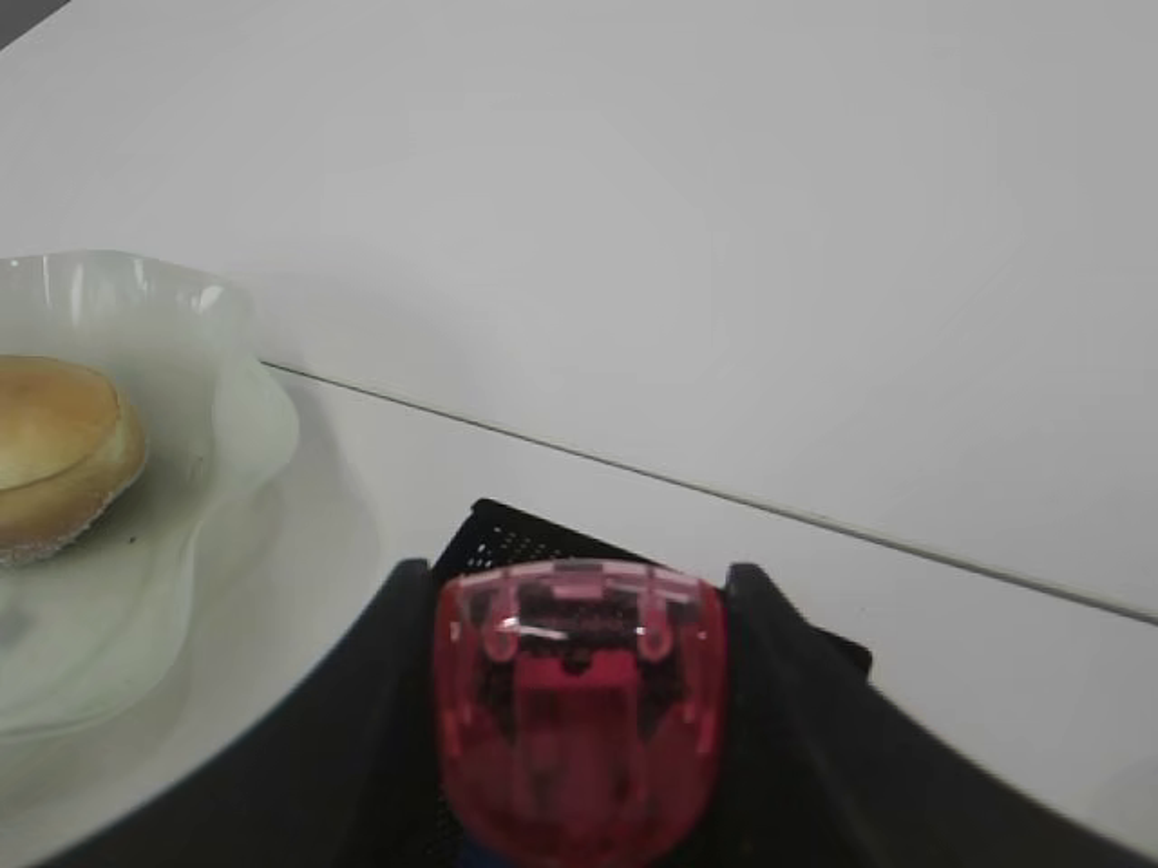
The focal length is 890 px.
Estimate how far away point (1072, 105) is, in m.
0.371
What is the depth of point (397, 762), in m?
0.084
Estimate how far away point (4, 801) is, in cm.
24.9
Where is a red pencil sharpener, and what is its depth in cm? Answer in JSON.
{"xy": [581, 669], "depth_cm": 9.6}
